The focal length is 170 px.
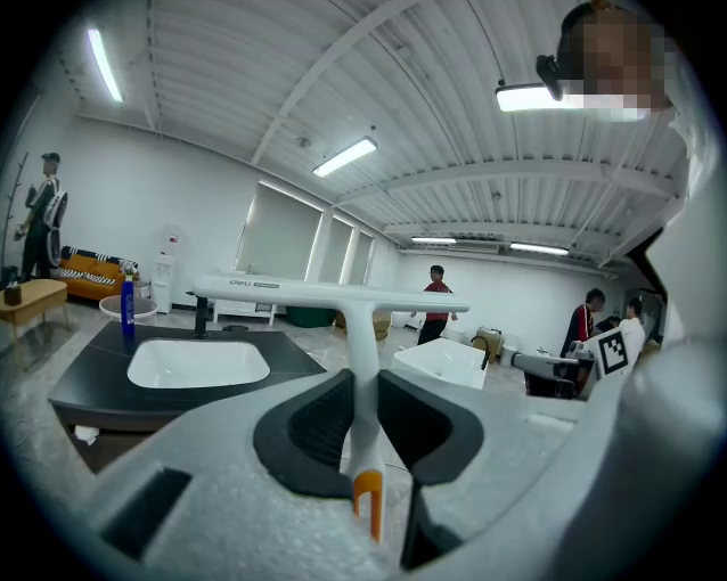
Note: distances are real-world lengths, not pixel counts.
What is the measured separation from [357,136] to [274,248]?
2546 mm

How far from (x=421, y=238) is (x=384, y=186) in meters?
2.120

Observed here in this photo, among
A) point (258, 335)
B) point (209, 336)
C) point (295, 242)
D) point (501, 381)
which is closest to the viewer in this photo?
point (209, 336)

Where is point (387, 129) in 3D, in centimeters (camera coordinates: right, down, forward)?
(28.4, -190.4, 155.6)

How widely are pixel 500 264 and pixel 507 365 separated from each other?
104.59 inches

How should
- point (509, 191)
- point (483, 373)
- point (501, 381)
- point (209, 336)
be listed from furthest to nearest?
point (501, 381) → point (509, 191) → point (483, 373) → point (209, 336)

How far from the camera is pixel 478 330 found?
3.895m

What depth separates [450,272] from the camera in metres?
4.889

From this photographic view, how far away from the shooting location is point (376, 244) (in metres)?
5.173

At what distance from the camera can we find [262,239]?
3.013m

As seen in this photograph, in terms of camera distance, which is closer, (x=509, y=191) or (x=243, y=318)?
(x=509, y=191)

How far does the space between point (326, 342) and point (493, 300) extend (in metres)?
4.448

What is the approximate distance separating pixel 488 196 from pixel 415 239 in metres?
2.386

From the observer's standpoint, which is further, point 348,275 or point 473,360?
point 348,275

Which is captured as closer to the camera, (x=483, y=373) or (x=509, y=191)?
(x=483, y=373)

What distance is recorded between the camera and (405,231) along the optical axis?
444.8 cm

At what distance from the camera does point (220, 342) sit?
592mm

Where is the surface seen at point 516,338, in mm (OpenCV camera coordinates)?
(4050, 1309, 3561)

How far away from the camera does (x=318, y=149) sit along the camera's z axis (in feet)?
6.956

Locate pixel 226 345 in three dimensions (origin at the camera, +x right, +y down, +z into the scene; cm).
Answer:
(-58.2, 23.7, 60.1)

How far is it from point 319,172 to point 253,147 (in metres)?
1.345

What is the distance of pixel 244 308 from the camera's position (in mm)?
2511

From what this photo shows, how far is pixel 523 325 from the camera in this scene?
3.499 meters
